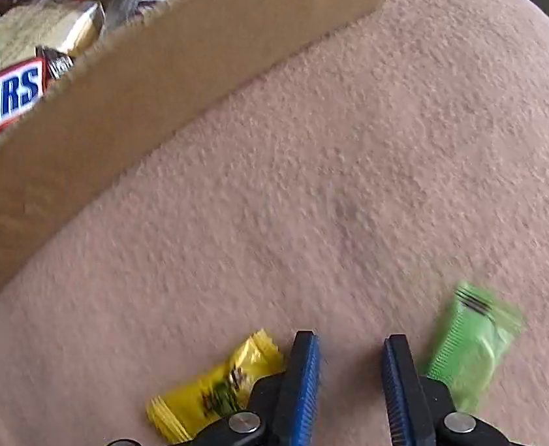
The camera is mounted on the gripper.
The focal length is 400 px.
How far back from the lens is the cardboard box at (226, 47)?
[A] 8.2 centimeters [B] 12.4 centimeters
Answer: B
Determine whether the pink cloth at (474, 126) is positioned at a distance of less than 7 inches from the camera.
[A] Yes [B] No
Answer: A
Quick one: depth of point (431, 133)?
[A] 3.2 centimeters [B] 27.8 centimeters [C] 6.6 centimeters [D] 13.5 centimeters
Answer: D
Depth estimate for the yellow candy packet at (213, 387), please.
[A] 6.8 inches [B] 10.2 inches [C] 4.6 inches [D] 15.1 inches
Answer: C
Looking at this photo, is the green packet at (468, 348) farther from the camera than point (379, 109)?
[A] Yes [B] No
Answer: B
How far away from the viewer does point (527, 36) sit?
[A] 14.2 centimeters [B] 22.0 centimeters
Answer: A
